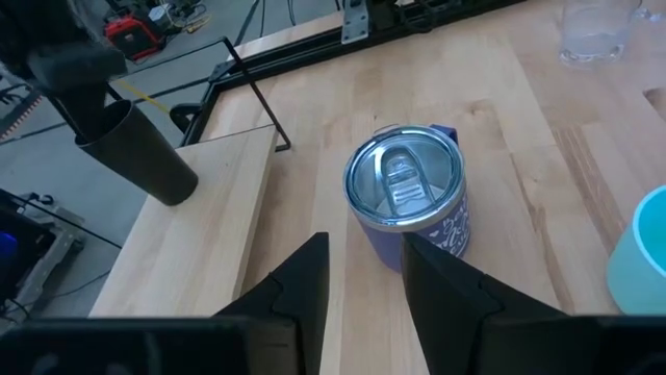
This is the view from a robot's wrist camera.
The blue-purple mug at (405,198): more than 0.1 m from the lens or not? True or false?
true
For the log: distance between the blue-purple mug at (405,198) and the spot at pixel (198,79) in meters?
2.948
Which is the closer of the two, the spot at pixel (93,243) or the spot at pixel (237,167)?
spot at pixel (237,167)
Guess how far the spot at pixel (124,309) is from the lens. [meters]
0.371
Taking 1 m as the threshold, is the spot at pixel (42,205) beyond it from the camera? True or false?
true
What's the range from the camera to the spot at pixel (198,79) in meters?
2.791
